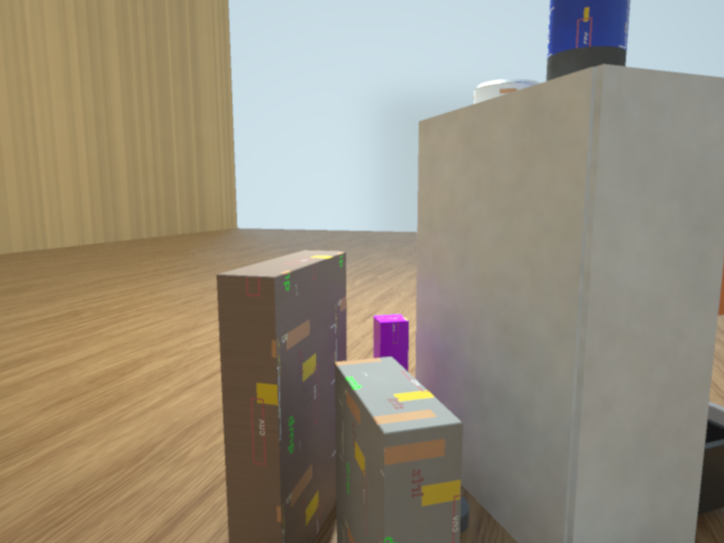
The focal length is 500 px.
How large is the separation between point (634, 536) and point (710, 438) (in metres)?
0.204

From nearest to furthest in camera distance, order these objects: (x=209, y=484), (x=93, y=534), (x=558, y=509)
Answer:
(x=558, y=509), (x=93, y=534), (x=209, y=484)

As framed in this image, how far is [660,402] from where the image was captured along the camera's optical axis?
47.3 cm

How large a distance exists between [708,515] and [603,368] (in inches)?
11.83

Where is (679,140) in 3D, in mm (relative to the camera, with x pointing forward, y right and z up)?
(435, 276, 114)

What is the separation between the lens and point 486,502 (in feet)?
1.932

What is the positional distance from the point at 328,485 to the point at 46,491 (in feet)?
1.187

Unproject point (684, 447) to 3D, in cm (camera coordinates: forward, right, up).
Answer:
(49.3, 31.7, -17.3)

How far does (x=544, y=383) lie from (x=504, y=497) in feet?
0.528

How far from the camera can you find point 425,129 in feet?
2.244

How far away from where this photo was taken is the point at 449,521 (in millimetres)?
369

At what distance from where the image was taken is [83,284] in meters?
2.111

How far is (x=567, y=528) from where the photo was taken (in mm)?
465

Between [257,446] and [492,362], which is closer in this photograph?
[257,446]

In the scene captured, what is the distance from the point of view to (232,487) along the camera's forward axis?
464 millimetres

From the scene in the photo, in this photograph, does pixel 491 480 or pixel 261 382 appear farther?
pixel 491 480

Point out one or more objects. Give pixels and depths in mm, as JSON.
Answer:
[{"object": "box", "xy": [281, 397], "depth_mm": 444}]

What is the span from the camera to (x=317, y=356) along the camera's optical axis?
52.8cm
